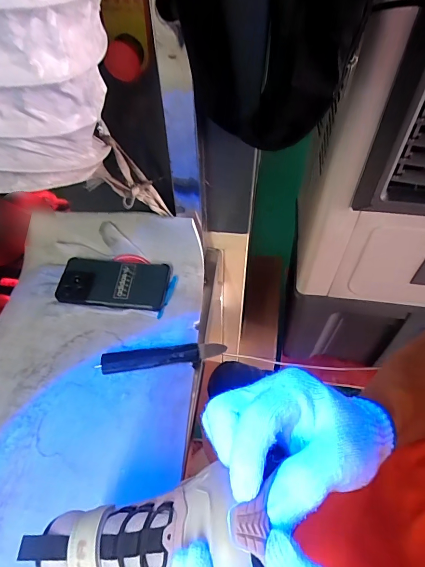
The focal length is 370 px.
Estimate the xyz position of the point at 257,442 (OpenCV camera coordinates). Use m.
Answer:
(0.027, 0.097, 0.228)

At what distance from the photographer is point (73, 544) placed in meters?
0.275

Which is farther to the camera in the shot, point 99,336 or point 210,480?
point 99,336

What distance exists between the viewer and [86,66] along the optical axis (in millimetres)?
294

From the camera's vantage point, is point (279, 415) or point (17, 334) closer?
point (279, 415)

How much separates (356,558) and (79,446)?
12.53 inches

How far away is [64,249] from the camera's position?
23.92 inches

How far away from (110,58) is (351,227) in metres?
0.492

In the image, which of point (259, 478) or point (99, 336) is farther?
point (99, 336)

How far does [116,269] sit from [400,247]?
531 mm

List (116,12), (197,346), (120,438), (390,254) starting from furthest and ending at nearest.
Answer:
(390,254), (197,346), (120,438), (116,12)

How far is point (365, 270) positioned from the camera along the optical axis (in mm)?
783

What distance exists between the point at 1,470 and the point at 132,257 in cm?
32.7

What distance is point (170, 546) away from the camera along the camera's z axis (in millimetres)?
253

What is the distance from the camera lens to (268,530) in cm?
21.4

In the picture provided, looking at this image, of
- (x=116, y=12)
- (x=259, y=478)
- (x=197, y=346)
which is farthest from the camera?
(x=197, y=346)

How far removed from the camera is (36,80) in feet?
0.866

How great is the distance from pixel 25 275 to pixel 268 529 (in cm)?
53.7

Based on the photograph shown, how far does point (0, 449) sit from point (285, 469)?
375 millimetres

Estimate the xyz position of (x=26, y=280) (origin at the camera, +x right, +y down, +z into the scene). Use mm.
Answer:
(-296, -4, 592)

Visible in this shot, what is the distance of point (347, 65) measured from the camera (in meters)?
0.363

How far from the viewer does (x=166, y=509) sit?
27.4 centimetres

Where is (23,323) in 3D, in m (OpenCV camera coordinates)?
(-0.278, 0.059, 0.547)
